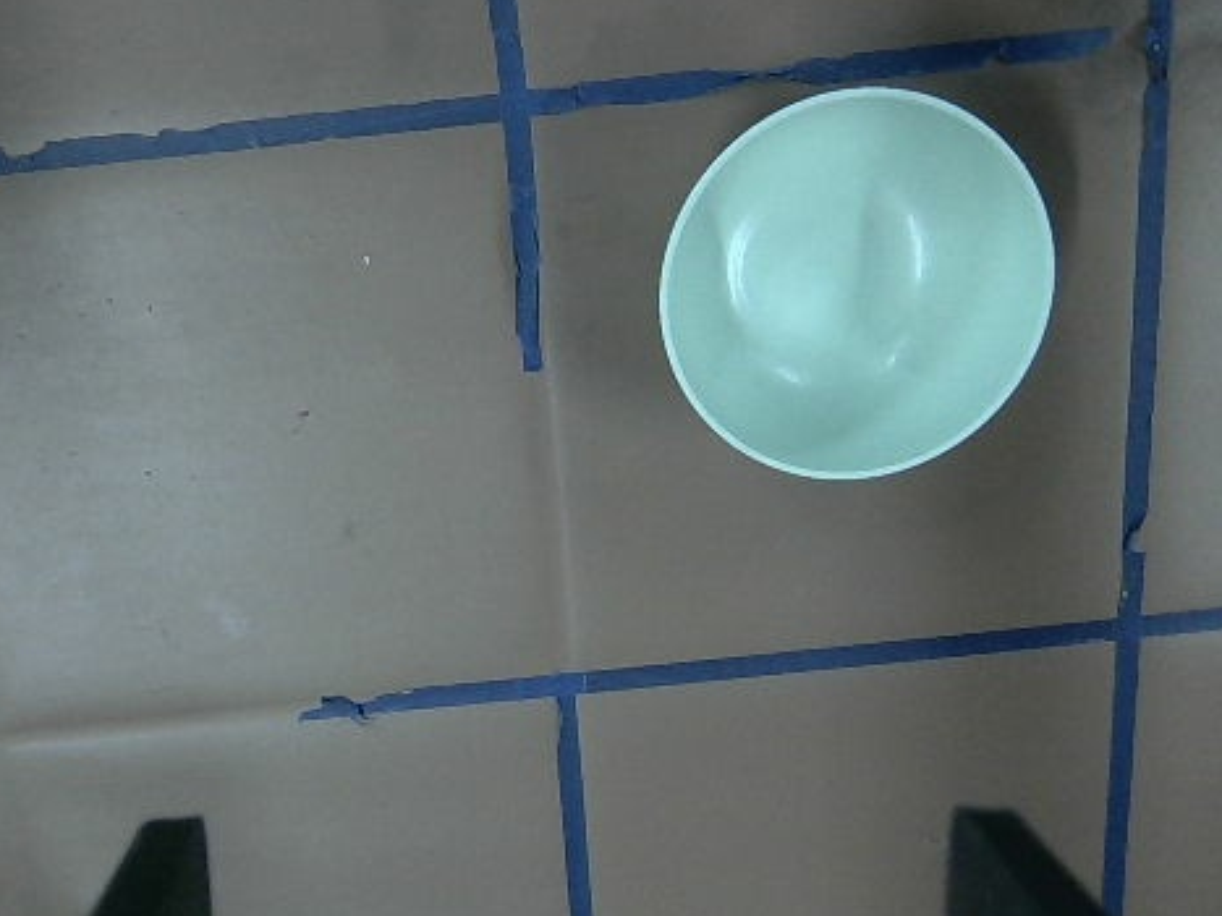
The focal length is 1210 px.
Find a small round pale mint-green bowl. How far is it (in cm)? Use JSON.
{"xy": [856, 265], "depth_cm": 45.7}
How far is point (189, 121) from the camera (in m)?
0.44
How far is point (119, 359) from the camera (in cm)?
46.8
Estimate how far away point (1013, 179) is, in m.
0.40
